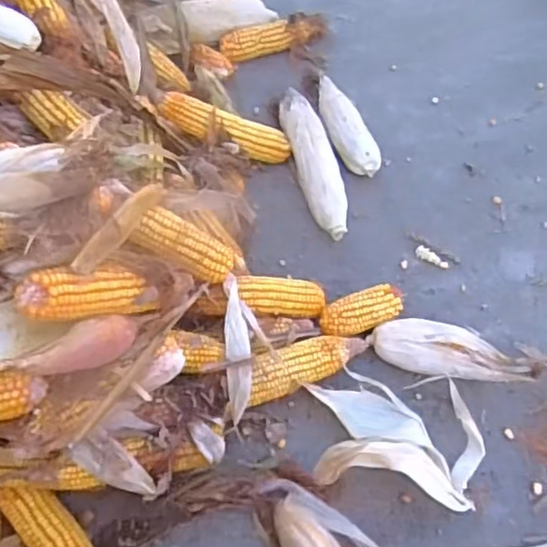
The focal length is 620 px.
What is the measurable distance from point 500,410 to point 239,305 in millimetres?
327

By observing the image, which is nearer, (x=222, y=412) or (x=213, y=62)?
(x=222, y=412)

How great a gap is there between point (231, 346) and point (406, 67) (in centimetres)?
60.0

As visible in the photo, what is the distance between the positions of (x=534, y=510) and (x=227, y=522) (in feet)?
1.084

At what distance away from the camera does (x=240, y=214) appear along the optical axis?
0.793 metres

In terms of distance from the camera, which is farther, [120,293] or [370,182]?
[370,182]

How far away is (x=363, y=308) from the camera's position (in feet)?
2.444

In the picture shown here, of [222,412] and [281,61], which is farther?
[281,61]

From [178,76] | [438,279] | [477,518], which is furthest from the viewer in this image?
[178,76]

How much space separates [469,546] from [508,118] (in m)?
0.623

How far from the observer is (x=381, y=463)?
625mm

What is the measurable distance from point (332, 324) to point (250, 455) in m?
0.180

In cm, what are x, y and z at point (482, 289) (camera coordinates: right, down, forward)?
(27.0, 2.1, 80.0)

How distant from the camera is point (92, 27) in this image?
827mm

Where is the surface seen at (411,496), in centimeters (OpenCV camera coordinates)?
(15.2, 24.5, 67.6)

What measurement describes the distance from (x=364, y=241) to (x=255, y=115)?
0.275m

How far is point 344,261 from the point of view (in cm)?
82.9

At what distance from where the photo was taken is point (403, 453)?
2.076 feet

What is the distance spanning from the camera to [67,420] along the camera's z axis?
0.576 m

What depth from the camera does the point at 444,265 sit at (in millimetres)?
812

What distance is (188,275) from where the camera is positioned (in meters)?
0.671

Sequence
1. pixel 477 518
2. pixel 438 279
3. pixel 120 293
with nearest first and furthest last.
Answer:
pixel 120 293 → pixel 477 518 → pixel 438 279

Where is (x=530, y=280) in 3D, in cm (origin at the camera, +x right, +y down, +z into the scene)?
(33.5, 1.0, 80.4)
